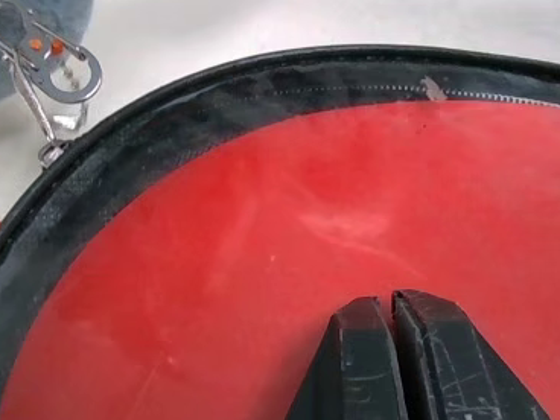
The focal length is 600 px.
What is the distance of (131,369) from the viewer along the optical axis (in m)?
0.10

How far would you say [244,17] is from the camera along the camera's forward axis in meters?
0.22

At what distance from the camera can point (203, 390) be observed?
0.10 metres

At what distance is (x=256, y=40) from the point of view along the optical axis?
0.695 feet

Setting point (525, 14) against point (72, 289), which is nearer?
point (72, 289)

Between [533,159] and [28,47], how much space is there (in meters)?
0.12

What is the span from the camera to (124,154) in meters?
0.13

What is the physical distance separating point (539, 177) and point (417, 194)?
2.9cm

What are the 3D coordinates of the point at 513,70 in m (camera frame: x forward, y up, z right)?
(0.152, 0.036, 0.060)

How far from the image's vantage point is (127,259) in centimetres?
11.5

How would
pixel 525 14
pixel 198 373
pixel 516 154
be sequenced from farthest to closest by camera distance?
pixel 525 14 > pixel 516 154 > pixel 198 373

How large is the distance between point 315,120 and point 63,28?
0.209ft

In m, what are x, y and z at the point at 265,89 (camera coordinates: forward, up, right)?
(0.143, 0.028, -0.003)

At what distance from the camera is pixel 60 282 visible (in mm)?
111

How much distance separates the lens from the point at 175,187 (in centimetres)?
12.6

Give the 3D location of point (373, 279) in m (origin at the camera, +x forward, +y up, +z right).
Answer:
(0.113, -0.013, 0.018)

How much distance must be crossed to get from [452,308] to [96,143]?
0.08 metres

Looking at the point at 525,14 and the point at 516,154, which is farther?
the point at 525,14

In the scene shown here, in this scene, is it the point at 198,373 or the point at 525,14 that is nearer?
the point at 198,373

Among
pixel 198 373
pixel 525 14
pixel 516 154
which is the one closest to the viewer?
pixel 198 373

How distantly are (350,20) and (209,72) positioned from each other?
0.312 ft

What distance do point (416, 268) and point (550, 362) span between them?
0.03 meters

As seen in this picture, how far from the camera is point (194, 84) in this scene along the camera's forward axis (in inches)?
5.52
